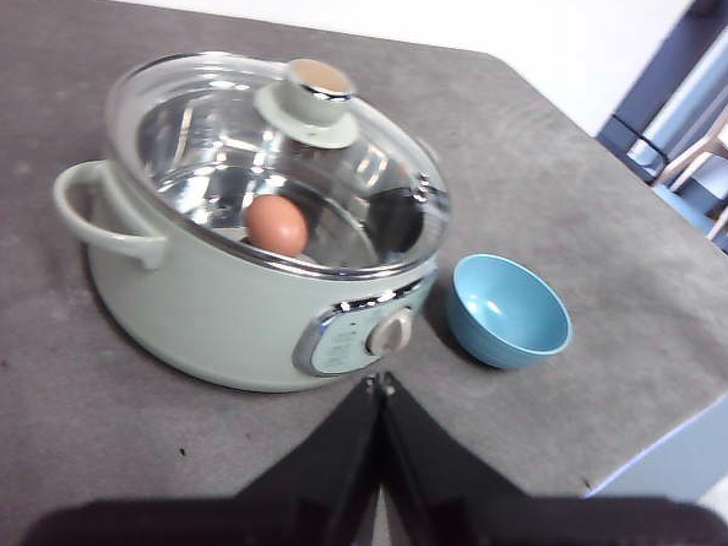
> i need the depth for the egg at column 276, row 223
42.2 centimetres.
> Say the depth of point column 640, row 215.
87.0 centimetres.
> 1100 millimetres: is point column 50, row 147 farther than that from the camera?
No.
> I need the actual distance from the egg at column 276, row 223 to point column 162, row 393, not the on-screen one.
14.3 centimetres.
